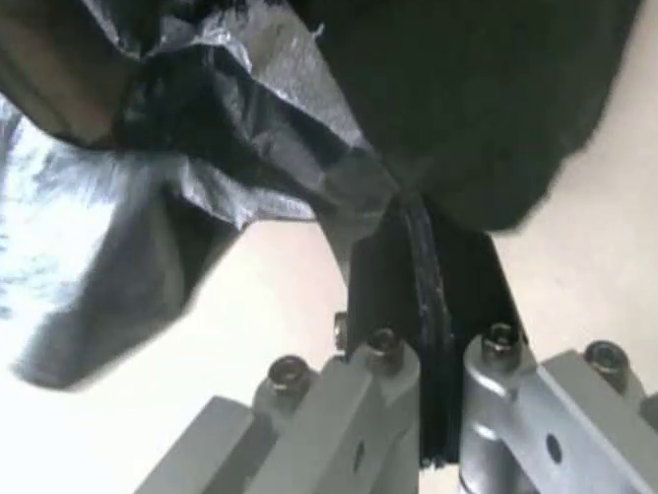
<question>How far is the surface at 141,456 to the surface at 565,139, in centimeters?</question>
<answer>~46 cm</answer>
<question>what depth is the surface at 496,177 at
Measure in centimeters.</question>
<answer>~28 cm</answer>
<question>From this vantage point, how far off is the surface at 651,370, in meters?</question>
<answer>~0.53 m</answer>
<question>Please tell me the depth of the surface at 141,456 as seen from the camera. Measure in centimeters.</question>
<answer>~51 cm</answer>
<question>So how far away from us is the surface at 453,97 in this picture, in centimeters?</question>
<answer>~25 cm</answer>
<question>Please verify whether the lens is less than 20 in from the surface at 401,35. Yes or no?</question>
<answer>yes</answer>
